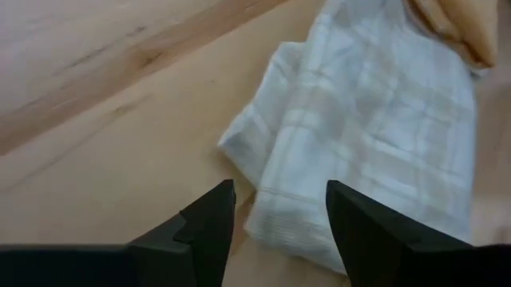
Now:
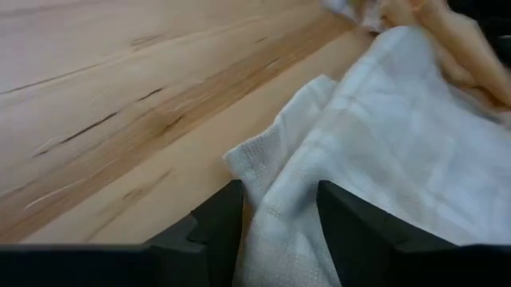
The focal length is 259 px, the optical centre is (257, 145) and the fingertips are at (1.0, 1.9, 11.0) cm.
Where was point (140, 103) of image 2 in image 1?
[129, 37]
